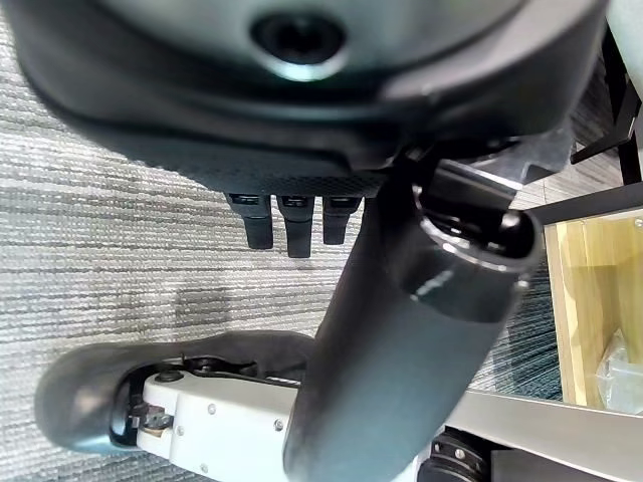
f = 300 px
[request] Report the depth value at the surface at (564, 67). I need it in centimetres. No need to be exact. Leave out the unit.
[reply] 4
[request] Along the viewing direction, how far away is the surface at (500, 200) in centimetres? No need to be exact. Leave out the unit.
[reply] 6
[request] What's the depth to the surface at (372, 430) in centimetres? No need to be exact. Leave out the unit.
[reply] 8
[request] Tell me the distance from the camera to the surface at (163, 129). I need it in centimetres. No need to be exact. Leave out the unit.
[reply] 5
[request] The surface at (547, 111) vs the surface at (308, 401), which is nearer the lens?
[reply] surface at (547, 111)
